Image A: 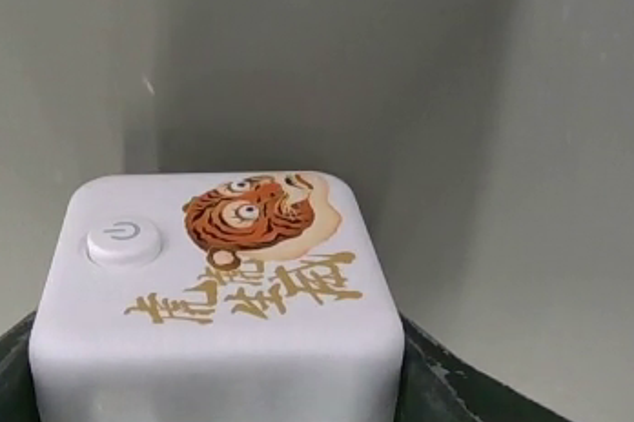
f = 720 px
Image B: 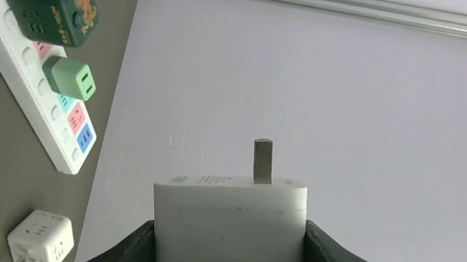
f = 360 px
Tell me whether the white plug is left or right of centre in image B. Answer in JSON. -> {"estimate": "left"}
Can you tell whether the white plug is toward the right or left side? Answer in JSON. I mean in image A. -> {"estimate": "left"}
